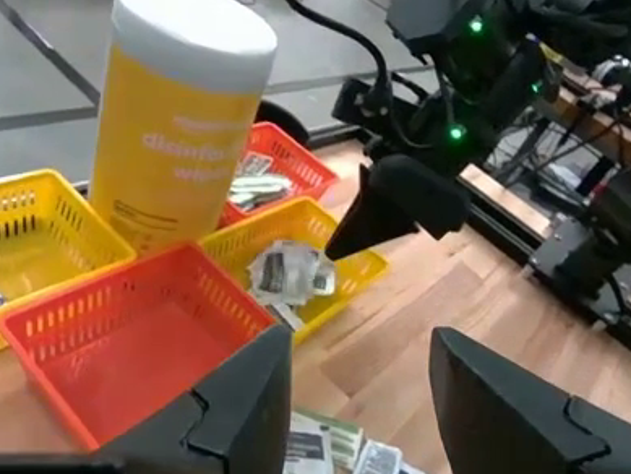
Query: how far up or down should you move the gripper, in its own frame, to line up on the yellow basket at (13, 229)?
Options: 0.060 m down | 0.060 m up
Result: 0.060 m down
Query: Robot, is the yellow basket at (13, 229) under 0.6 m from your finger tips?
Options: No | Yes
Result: Yes
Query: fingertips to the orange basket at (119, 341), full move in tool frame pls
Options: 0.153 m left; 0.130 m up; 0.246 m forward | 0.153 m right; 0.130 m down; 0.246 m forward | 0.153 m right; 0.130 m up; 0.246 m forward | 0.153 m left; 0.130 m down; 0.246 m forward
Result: 0.153 m left; 0.130 m down; 0.246 m forward
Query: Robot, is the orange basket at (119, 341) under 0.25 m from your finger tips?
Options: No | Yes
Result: No
